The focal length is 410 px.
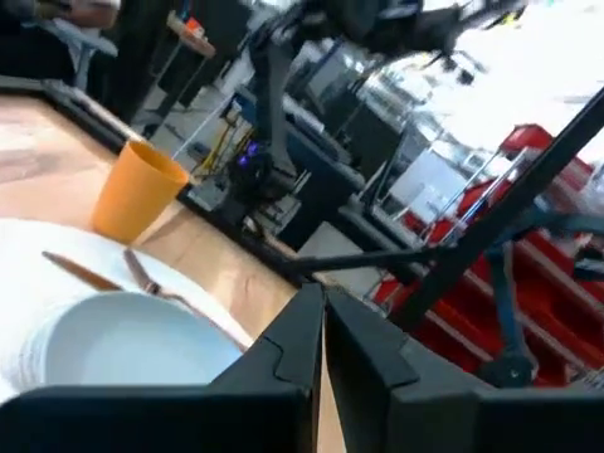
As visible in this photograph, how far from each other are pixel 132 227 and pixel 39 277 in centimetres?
12.4

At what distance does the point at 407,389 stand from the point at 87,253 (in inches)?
16.69

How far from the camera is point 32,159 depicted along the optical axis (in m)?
0.49

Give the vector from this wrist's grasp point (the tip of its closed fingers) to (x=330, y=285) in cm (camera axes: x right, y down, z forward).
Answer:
(4.8, 9.3, 68.3)

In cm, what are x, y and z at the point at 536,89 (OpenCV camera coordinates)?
(177.4, -103.4, 314.5)

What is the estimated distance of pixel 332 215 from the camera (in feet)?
3.65

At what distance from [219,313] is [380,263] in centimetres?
37.5

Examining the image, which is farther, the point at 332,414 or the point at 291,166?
the point at 291,166

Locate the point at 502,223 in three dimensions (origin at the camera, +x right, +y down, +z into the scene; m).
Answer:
(0.337, -0.005, 0.697)

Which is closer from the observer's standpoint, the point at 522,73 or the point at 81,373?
the point at 81,373

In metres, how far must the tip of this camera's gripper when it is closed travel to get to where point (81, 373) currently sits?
0.26

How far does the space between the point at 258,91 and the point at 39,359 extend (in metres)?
0.57

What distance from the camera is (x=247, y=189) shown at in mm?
689

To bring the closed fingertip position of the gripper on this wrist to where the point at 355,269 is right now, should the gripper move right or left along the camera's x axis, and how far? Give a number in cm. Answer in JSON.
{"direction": "right", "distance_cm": 9.7}

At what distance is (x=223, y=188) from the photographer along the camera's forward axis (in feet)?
2.36

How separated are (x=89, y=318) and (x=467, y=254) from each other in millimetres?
605

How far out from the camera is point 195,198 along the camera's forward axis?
27.69 inches

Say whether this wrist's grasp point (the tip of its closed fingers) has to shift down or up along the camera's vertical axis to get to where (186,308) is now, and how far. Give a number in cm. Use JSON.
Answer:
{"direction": "down", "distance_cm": 7.2}

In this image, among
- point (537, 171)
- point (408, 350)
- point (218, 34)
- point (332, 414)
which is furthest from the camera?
point (218, 34)

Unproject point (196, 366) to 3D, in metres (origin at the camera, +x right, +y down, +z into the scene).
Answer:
(-0.099, 0.132, 0.377)

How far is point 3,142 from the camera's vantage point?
0.47 m

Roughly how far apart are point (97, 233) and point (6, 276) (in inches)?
5.49

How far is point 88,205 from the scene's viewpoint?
486mm

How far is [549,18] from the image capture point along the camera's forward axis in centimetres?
306.9

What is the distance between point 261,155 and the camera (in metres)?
0.68

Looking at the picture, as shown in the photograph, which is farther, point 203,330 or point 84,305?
point 203,330

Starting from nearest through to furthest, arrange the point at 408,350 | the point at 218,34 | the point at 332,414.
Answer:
the point at 408,350, the point at 332,414, the point at 218,34
